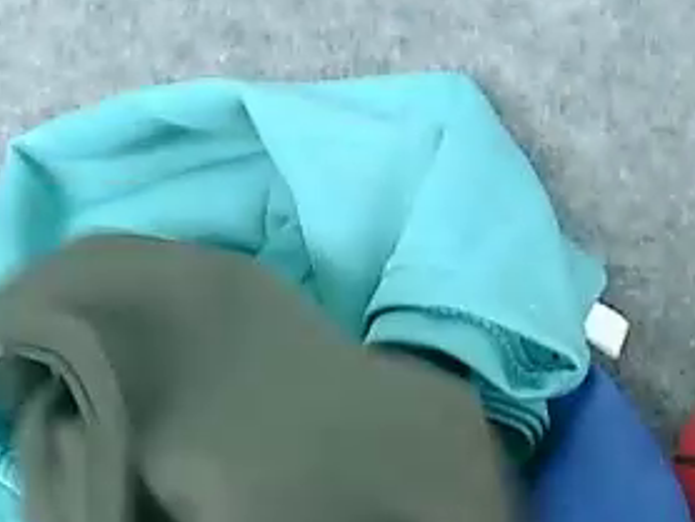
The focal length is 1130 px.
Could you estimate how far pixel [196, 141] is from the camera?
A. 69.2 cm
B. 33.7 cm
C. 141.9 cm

B

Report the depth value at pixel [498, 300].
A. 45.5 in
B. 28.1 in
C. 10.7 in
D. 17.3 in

C

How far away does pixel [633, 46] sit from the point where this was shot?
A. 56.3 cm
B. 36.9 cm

B

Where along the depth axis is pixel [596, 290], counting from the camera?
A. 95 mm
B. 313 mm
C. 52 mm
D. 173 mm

B

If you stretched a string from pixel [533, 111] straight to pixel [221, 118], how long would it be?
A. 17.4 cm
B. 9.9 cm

B

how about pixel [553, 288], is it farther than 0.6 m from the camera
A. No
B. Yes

A

